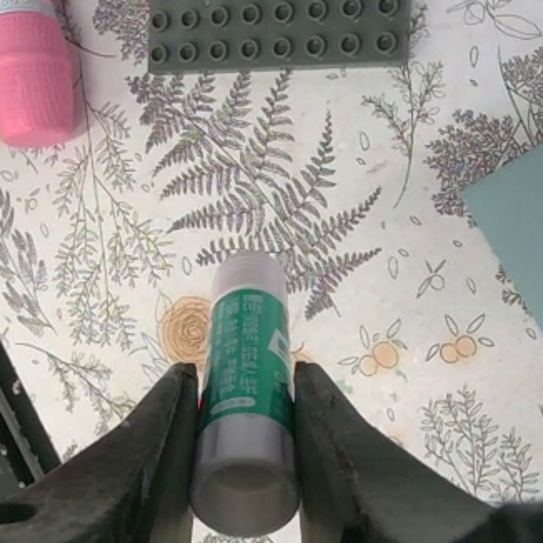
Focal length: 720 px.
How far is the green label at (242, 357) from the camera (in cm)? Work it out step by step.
True size ≈ 1.7 cm
Edges: (208, 357), (288, 359)
Size in the image = √((288 - 208)² + (359 - 357)²) = 80 px
Depth = focal length · true size / size in the image = 720 · 1.7 / 80 = 15.3 cm
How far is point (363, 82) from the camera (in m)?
0.332
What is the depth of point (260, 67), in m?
0.339
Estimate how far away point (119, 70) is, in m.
0.377
